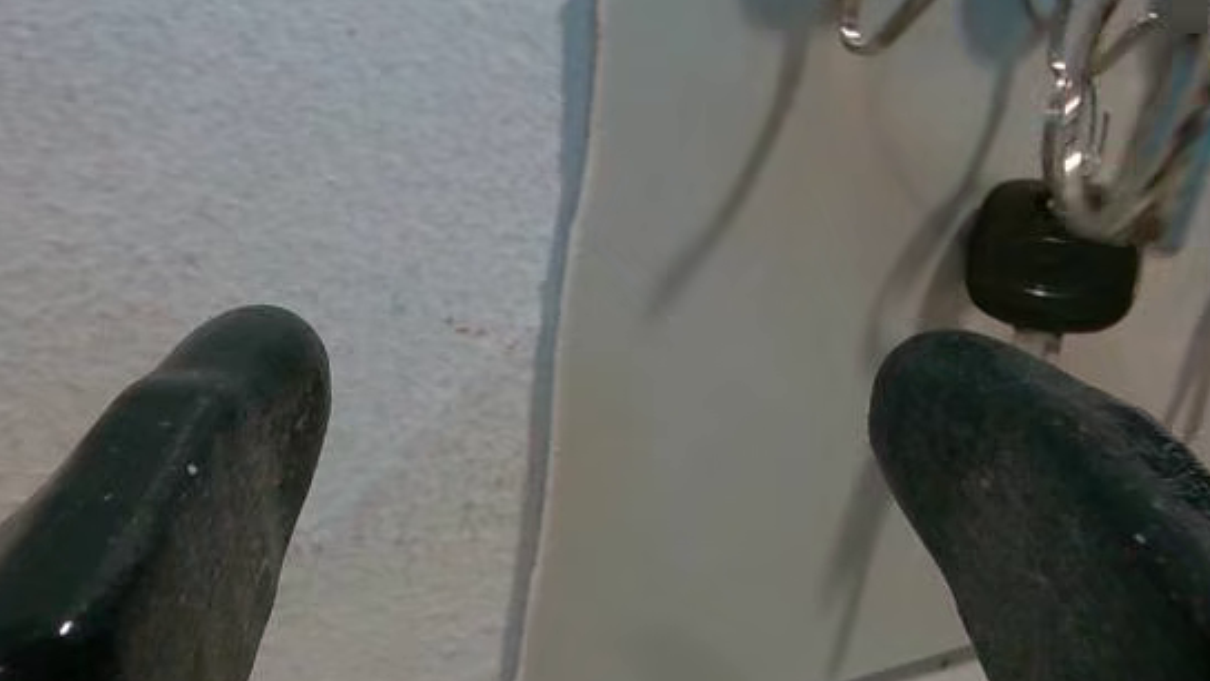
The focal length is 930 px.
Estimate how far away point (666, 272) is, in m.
0.18
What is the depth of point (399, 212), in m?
0.16
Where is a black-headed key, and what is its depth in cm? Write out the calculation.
Position in the image: (1053, 254)
Edges: (1008, 324), (1073, 231)
Size in the image = sqrt((1073 - 1008)^2 + (324 - 231)^2) = 113 px
Physical size ≈ 2.5 cm
Distance from the camera = focal length * physical size / size in the image = 930 * 2.5 / 113 = 20.6 cm
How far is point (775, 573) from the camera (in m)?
0.22
